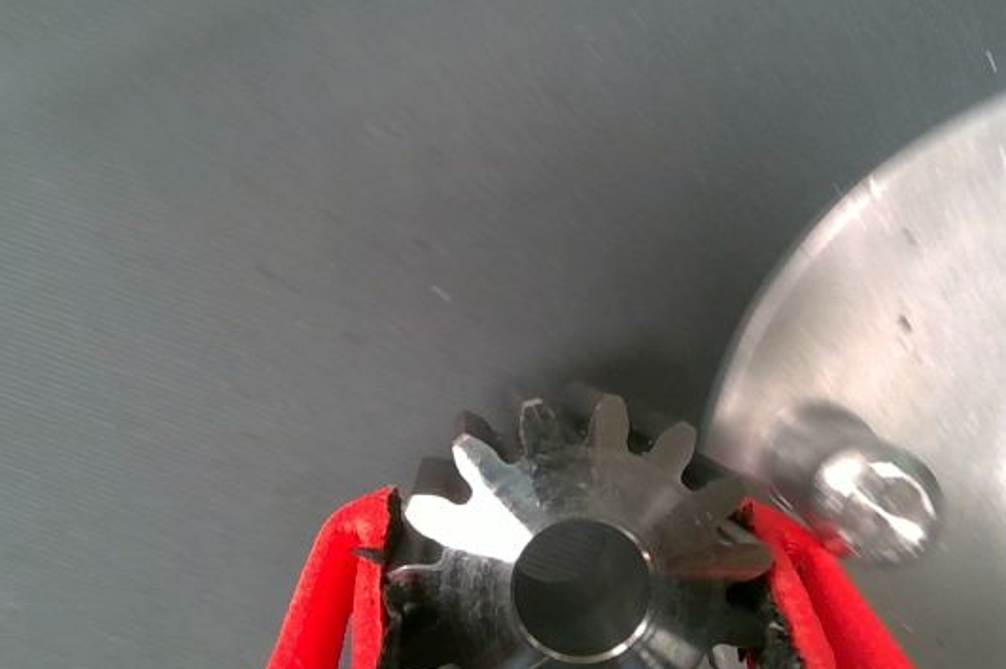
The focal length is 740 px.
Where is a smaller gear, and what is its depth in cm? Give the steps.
Location: (581, 586)
Edge pixels: (398, 557), (733, 604)
Size in the image = sqrt((733 - 398)^2 + (604 - 557)^2) = 338 px
Actual size: about 3.7 cm
Distance from the camera = focal length * actual size / size in the image = 740 * 3.7 / 338 = 8.1 cm
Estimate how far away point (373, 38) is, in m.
0.122
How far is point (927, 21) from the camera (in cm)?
11.2
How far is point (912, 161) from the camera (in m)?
0.107
